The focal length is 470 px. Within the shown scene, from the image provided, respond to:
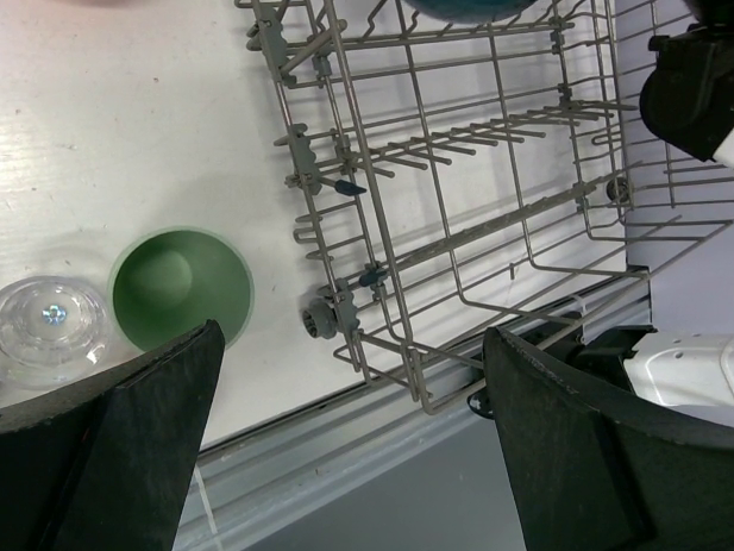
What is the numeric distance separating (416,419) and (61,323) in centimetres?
33.9

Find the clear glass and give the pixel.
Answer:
(44, 330)

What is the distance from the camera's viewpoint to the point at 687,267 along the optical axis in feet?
2.199

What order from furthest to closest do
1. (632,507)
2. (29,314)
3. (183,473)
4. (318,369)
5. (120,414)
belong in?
(318,369), (29,314), (183,473), (120,414), (632,507)

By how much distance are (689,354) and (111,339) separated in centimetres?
47.4

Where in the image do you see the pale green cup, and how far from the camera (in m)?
[182,289], 0.353 m

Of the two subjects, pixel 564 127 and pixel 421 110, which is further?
pixel 564 127

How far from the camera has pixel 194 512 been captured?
0.374 metres

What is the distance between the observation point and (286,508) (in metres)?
0.418

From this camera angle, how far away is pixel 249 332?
38.8 cm

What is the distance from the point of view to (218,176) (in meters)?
0.364

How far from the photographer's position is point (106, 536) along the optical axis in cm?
8.6

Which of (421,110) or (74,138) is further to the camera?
(421,110)

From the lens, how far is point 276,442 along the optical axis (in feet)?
1.340

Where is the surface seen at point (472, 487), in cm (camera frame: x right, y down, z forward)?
(12.6, 25.2, 54.8)

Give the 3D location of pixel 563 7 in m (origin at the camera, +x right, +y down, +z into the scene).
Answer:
(0.228, -0.311, 0.536)

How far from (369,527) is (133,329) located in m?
0.334

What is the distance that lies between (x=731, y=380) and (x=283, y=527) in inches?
15.81

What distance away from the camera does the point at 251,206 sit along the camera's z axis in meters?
0.380

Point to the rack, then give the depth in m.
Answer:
(466,169), 0.496 m
